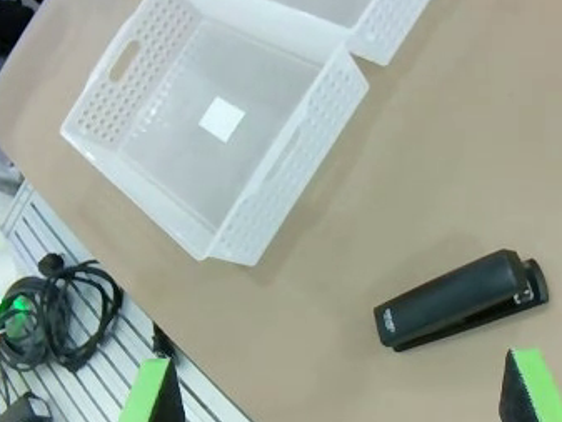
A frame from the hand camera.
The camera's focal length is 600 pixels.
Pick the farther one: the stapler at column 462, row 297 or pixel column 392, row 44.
pixel column 392, row 44
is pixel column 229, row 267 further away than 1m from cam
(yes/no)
no
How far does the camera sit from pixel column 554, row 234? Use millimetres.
about 400mm
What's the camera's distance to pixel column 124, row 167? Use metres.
about 0.631m
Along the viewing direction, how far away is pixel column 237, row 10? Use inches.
about 23.2in
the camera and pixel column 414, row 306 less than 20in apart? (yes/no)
yes
